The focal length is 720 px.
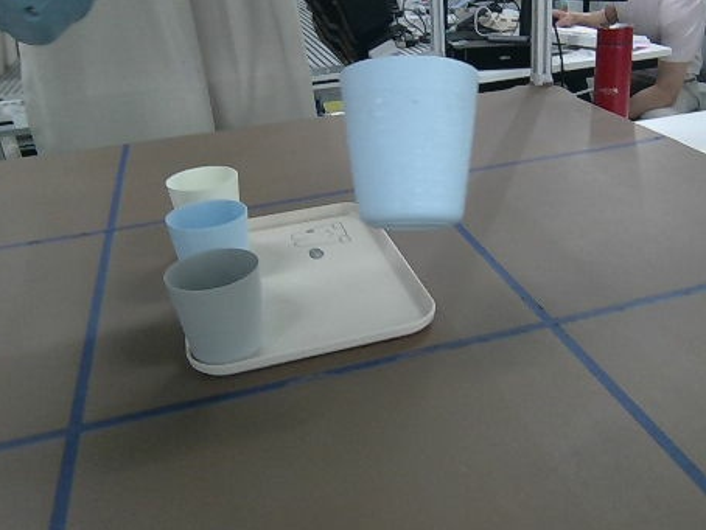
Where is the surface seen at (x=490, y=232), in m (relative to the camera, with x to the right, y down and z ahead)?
(0.156, -0.037, 0.808)

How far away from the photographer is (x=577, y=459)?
47.6cm

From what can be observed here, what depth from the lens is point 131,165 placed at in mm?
1164

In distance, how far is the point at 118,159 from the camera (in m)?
1.195

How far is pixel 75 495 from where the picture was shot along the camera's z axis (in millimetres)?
505

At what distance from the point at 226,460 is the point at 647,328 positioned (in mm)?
361

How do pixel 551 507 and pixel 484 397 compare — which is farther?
pixel 484 397

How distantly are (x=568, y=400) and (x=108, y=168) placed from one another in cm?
86.7

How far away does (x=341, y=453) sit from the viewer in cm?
51.1

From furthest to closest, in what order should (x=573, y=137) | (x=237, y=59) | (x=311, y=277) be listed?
(x=237, y=59), (x=573, y=137), (x=311, y=277)

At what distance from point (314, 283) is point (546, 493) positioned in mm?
353

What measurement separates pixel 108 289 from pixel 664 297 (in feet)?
1.834

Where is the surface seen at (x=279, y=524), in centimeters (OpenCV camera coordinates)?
(-4.6, 16.2, 45.9)

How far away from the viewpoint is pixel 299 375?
59.9 centimetres

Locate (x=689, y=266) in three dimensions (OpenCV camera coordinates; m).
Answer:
(0.334, 0.002, 0.690)

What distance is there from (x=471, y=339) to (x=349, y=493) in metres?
0.196

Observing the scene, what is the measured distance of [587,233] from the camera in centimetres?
78.2

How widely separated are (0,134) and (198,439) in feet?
5.257

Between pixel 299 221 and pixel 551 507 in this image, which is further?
pixel 299 221

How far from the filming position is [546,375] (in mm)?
561

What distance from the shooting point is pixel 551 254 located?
2.445ft

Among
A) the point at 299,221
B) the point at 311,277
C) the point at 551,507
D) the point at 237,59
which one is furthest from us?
the point at 237,59

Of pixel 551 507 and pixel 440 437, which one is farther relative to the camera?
pixel 440 437
